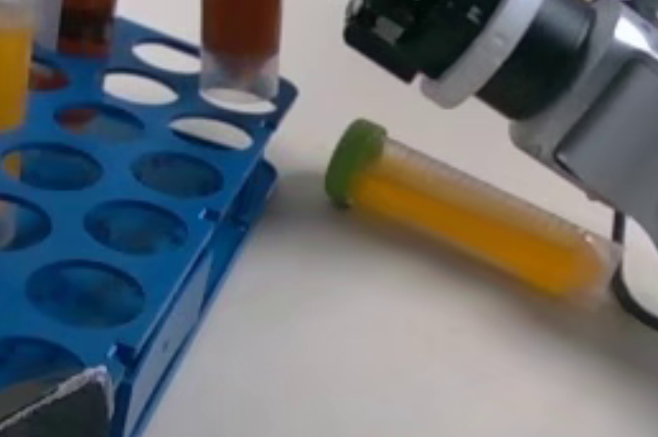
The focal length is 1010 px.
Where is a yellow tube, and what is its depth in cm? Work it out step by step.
Location: (468, 207)
Opposite edges: (332, 153), (594, 284)
Apparent size = sqrt((594 - 332)^2 + (284 - 153)^2) = 293 px
True size ≈ 11.1 cm
Distance = focal length * true size / apparent size = 1010 * 11.1 / 293 = 38.3 cm
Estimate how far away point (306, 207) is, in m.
0.39
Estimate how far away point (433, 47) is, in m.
0.32
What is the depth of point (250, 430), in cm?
28.0
